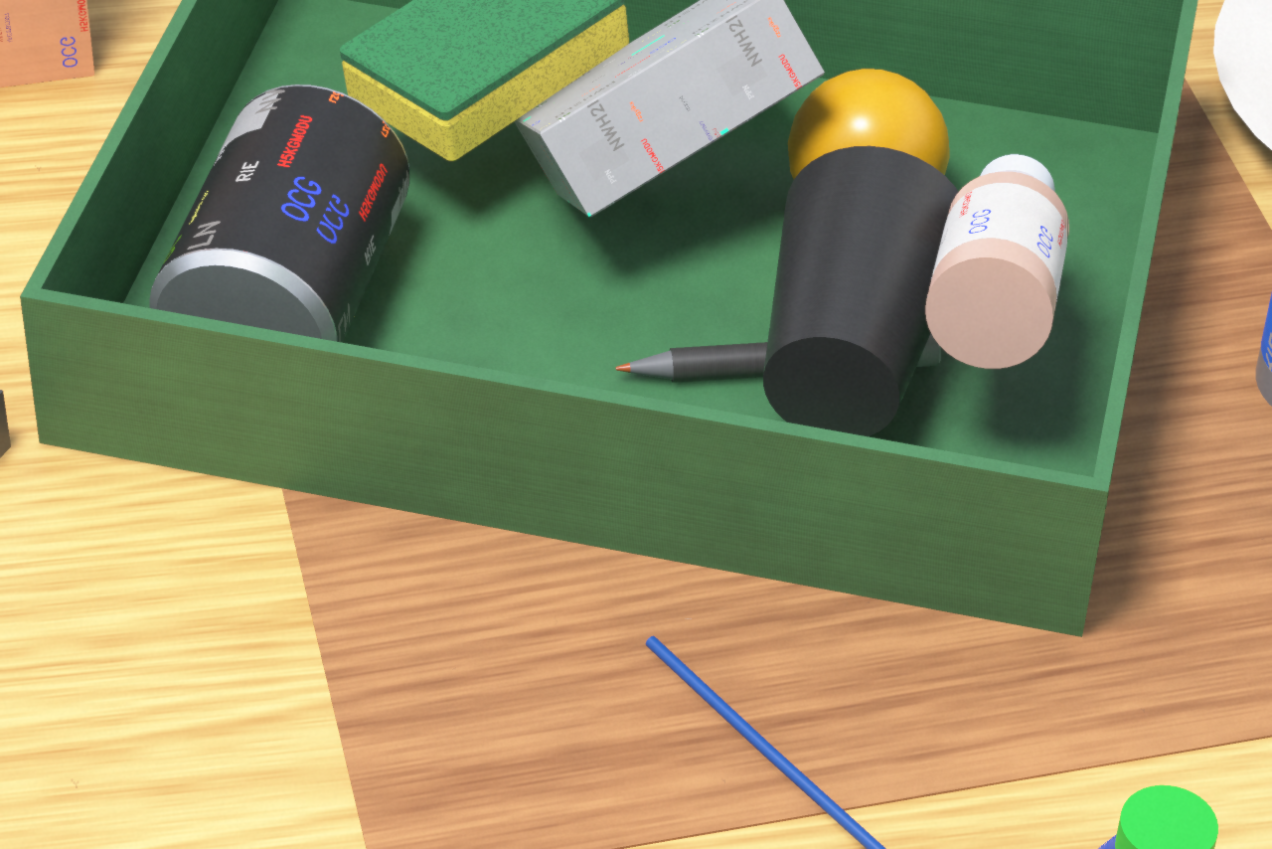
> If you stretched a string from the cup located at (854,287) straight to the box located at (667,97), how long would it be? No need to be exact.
Approx. 12 cm.
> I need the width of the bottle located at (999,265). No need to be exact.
Approx. 5 cm.
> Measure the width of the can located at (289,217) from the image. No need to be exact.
Approx. 7 cm.
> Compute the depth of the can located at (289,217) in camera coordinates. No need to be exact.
Approx. 127 cm.
